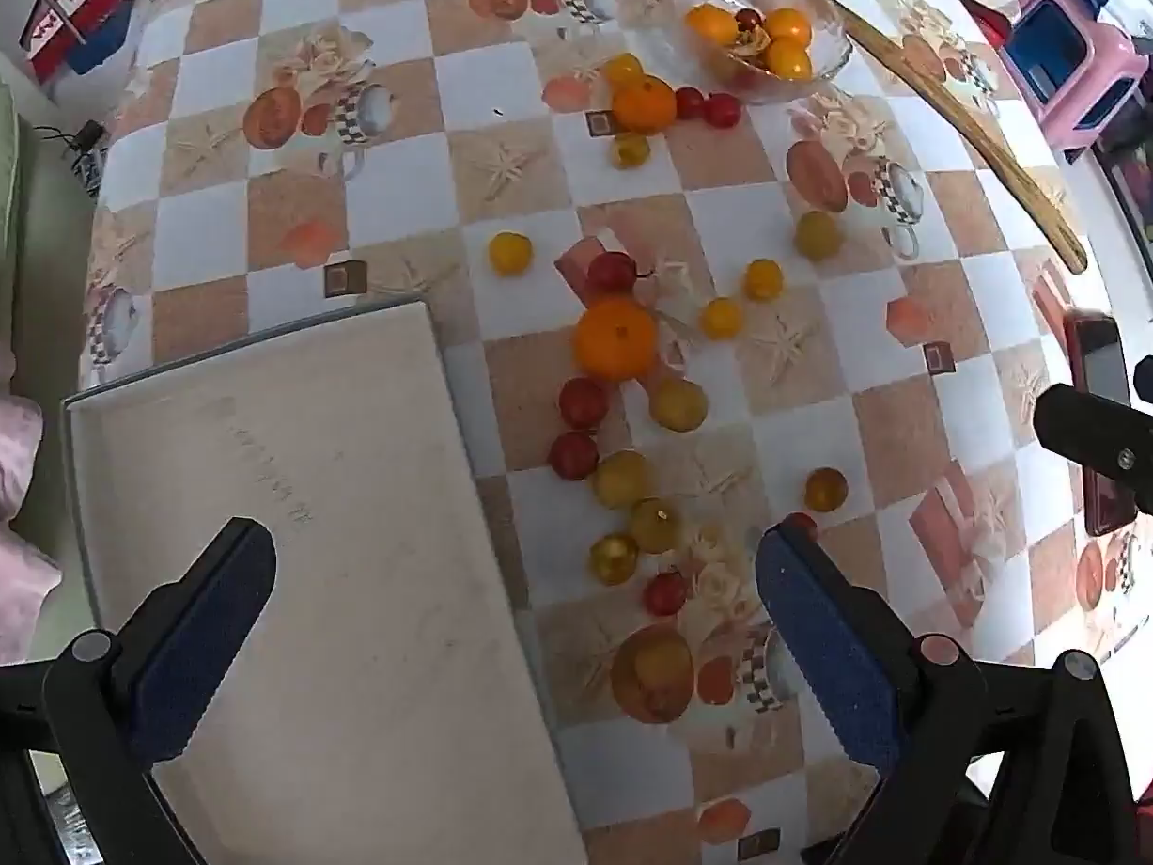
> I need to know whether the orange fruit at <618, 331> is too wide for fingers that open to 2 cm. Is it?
Yes
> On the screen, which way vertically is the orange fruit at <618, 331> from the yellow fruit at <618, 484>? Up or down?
Up
